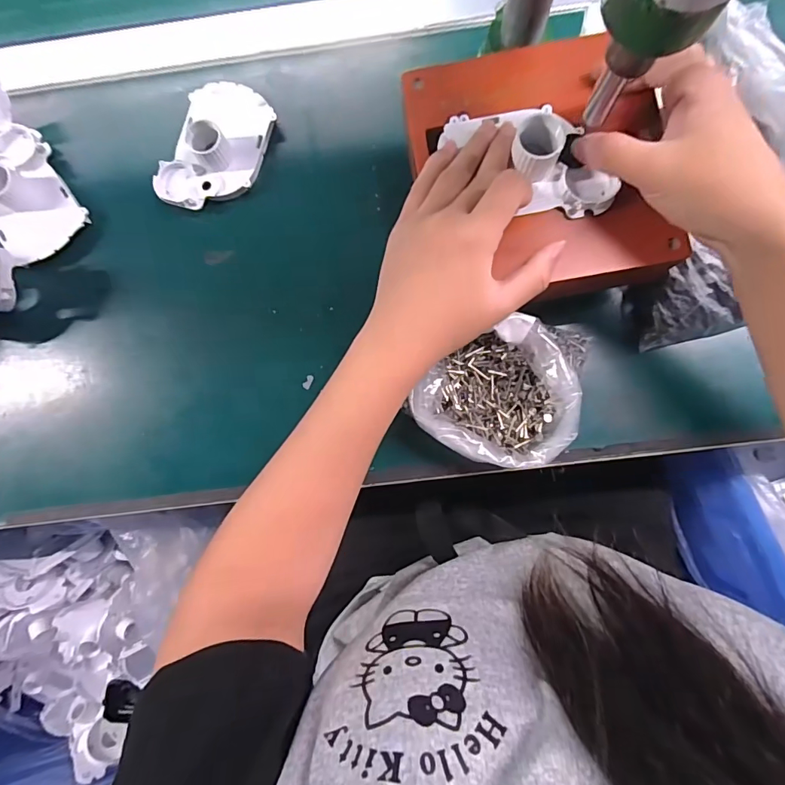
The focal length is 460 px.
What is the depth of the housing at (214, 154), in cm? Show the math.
Endpoints: (243, 84), (189, 210)
True span ≈ 10.4 cm
Apparent span = √((243 - 189)² + (210 - 84)²) = 137 px
Distance = focal length · true span / apparent span = 460 · 10.4 / 137 = 34.9 cm
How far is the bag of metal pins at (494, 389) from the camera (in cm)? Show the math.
Endpoints: (421, 428), (558, 338)
True span ≈ 11.4 cm
Apparent span = √((558 - 421)² + (428 - 338)²) = 164 px
Distance = focal length · true span / apparent span = 460 · 11.4 / 164 = 32.0 cm
